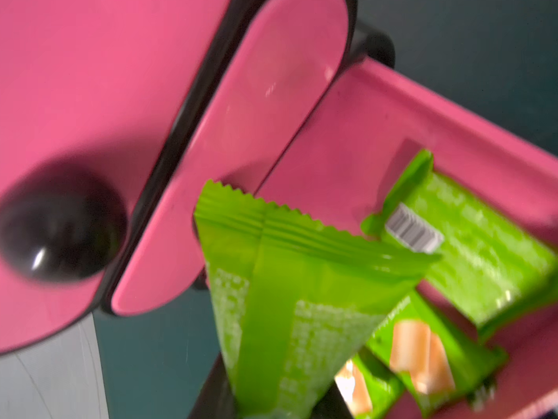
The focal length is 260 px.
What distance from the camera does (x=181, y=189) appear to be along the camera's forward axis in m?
0.100

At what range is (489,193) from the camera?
0.414 ft

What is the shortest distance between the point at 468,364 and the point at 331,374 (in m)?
0.108

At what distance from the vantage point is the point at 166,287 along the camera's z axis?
146 millimetres

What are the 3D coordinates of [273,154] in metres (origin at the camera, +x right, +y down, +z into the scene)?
(-0.003, -0.024, 0.120)

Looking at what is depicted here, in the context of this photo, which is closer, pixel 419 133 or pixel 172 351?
pixel 419 133

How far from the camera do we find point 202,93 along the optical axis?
0.255ft

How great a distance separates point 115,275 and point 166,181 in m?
0.052

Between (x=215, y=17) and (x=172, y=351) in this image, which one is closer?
(x=215, y=17)

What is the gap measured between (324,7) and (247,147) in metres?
0.052

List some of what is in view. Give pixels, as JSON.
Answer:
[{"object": "held green packet", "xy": [299, 322]}]

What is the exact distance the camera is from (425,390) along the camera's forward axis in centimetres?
13.8

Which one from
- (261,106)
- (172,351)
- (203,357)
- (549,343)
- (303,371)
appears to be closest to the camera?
(303,371)

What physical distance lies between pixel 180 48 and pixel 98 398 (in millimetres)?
565

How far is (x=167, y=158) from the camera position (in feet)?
0.285

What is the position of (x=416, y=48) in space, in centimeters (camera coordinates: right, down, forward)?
(8.0, -8.8, 15.3)

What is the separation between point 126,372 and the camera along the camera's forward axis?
373 millimetres

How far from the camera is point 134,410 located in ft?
1.186
